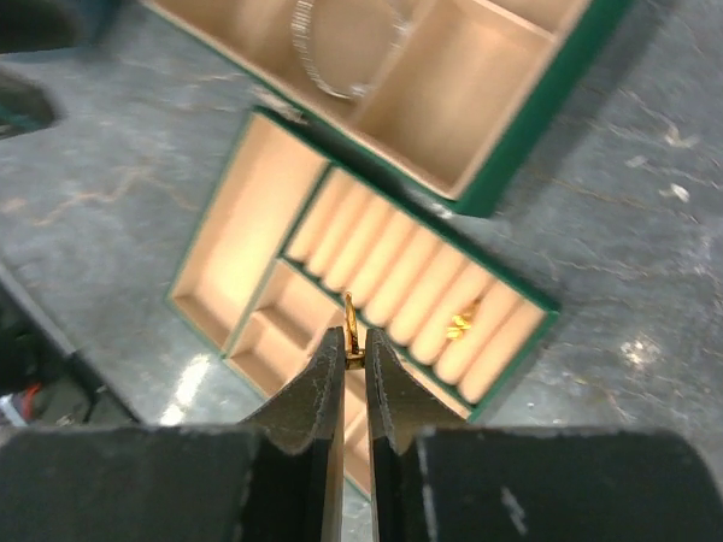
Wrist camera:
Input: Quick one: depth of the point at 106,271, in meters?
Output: 0.402 m, roughly.
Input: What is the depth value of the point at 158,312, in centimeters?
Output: The camera is 37.6 cm from the point at 158,312.
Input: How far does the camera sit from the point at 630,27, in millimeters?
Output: 219 mm or so.
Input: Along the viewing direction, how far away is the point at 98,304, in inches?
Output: 16.1 in or so.
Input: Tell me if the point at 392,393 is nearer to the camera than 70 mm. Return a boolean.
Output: False
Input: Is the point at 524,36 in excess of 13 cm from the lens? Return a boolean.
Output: True
